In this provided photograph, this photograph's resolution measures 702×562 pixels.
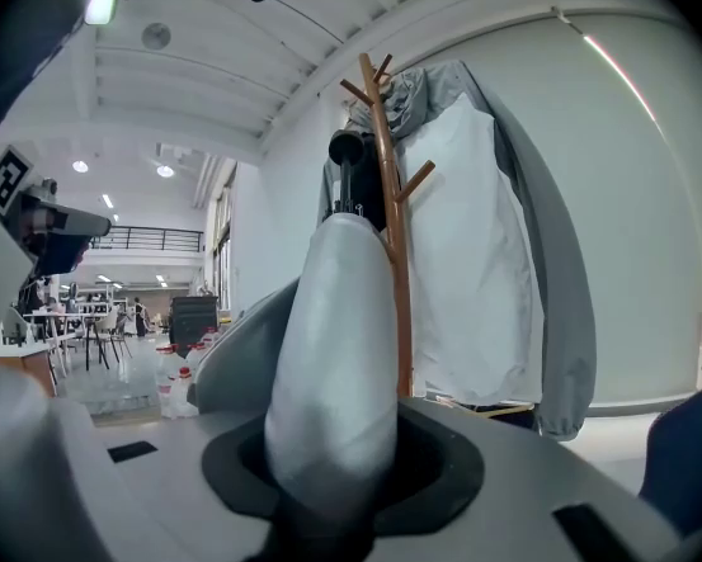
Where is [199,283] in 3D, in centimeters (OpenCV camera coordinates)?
(-446.5, 0.5, 476.6)

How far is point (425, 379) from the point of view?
0.329 metres

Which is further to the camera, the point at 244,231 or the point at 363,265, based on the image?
the point at 244,231

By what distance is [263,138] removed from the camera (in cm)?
179.6

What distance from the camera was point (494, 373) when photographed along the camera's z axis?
0.656ft

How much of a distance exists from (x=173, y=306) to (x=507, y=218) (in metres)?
2.339

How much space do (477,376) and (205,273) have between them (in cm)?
610.7

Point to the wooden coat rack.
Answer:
[392,226]

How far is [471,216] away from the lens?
0.244m

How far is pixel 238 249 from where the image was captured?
94.02 inches

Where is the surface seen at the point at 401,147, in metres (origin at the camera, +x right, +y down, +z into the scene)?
(0.112, -0.295, 0.374)

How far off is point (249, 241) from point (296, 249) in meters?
1.106

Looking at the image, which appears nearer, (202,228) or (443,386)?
(443,386)

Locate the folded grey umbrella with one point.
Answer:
(334, 340)

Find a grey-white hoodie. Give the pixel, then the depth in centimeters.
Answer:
(498, 253), 21.2 centimeters

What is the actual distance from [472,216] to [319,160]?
4.147 ft

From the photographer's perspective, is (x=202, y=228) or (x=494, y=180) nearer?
(x=494, y=180)

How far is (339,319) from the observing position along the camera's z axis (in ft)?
0.233

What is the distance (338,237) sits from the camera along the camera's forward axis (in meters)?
0.090

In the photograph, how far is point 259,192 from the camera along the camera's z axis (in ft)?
6.348
